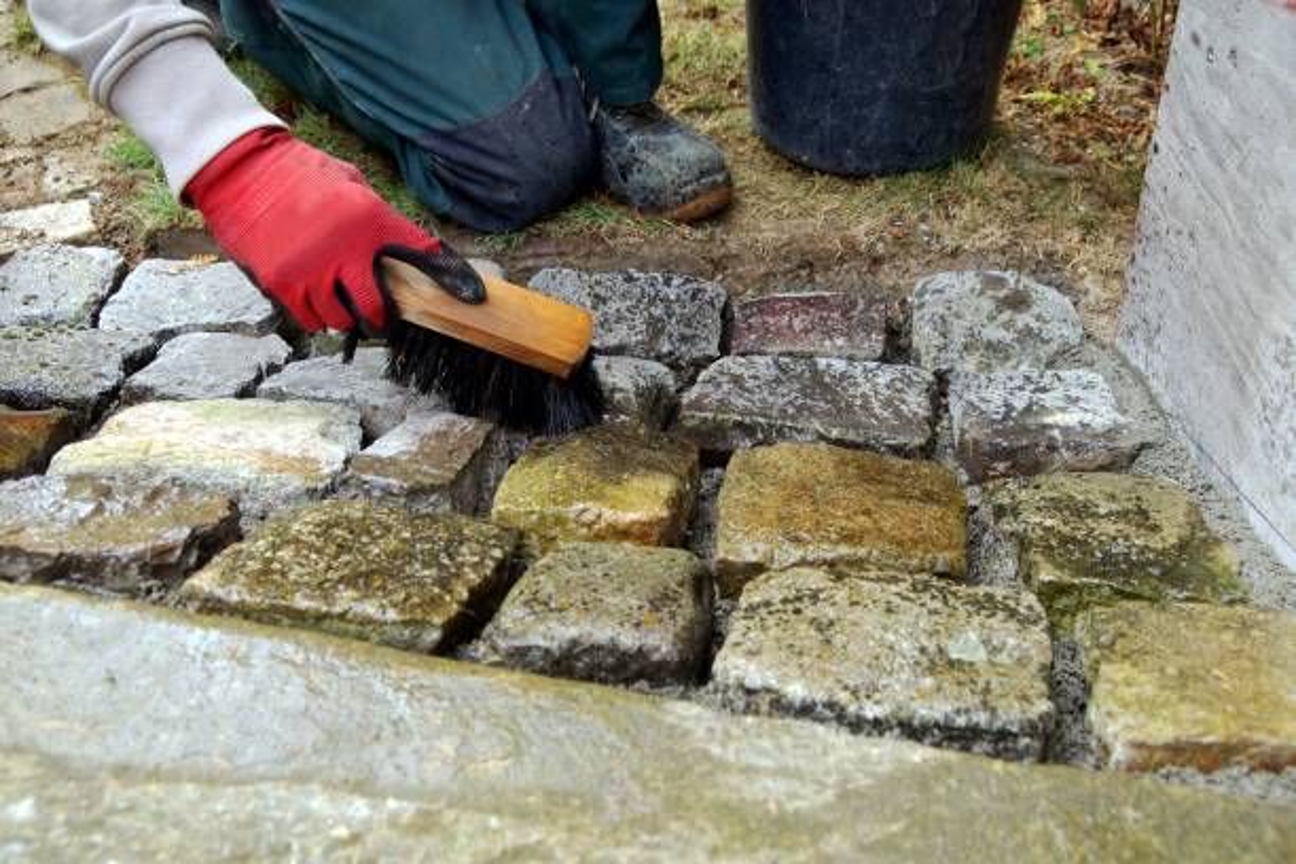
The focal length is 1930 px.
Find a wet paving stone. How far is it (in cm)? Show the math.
Position in the image: (363, 574)
Endpoints: (185, 583), (507, 570)
Span in pixels = √((507 − 185)² + (583 − 570)²) = 322 px
Actual span ≈ 17.1 cm
Distance = focal length × actual span / span in pixels = 1930 × 17.1 / 322 = 102.5 cm
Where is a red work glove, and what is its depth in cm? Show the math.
Position in the image: (312, 231)
Endpoints: (204, 166), (479, 301)
Span in pixels = √((479 − 204)² + (301 − 166)²) = 306 px
Actual span ≈ 18.4 cm
Distance = focal length × actual span / span in pixels = 1930 × 18.4 / 306 = 116.1 cm
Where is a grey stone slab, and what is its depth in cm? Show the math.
Position in the image: (894, 659)
Endpoints: (729, 634), (1047, 680)
Span in pixels = √((1047 − 729)² + (680 − 634)²) = 321 px
Actual span ≈ 16.1 cm
Distance = focal length × actual span / span in pixels = 1930 × 16.1 / 321 = 96.8 cm
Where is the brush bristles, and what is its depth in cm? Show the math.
Position in the image: (492, 382)
Endpoints: (388, 348), (602, 416)
Span in pixels = √((602 − 388)² + (416 − 348)²) = 225 px
Actual span ≈ 13.9 cm
Distance = focal length × actual span / span in pixels = 1930 × 13.9 / 225 = 119.2 cm
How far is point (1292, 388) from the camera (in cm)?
105.4
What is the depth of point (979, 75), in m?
1.49
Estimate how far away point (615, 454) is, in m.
1.15
